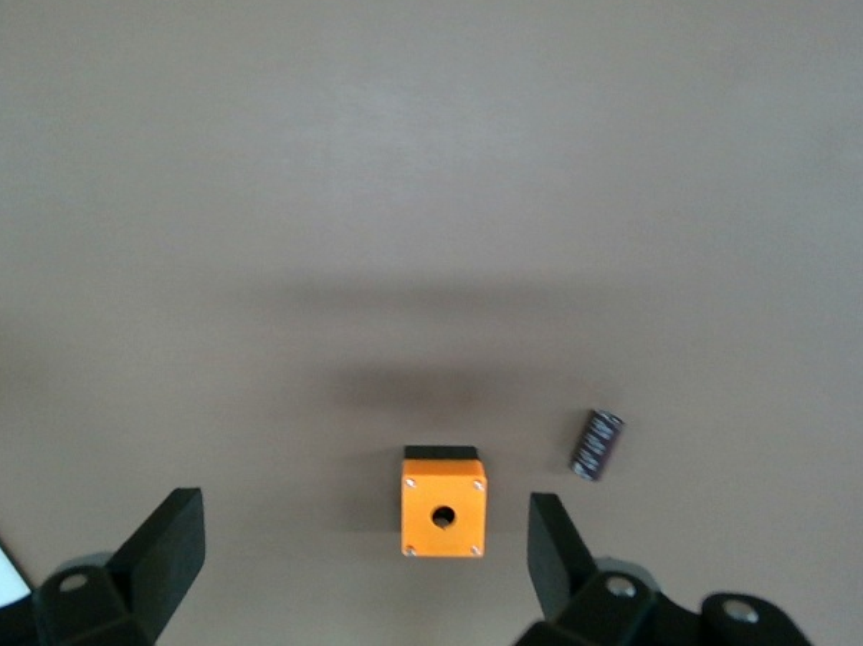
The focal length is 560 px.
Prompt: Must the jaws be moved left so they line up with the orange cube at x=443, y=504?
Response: no

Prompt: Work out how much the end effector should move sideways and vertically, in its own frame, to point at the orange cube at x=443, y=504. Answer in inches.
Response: right by 2 and down by 6

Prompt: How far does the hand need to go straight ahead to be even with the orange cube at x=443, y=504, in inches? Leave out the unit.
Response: 12

